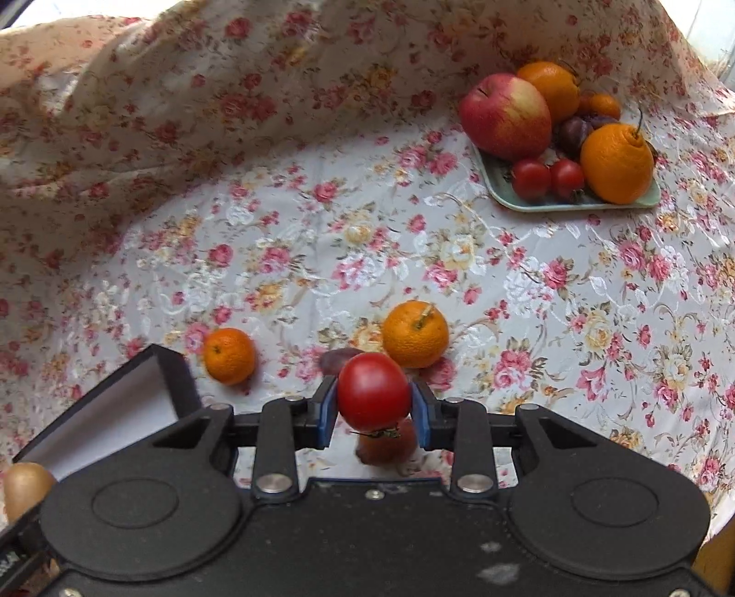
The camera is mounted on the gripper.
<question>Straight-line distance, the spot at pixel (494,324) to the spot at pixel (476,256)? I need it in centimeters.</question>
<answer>5.4 centimeters</answer>
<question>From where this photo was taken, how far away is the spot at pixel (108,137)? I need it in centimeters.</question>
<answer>24.8 centimeters</answer>
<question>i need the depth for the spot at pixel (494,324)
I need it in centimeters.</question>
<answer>23.0 centimeters</answer>
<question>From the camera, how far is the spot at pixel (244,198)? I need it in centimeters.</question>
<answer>30.0 centimeters</answer>
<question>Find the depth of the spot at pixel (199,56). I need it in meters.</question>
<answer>0.223 meters</answer>
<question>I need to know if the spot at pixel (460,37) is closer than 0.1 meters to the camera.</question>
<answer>No</answer>
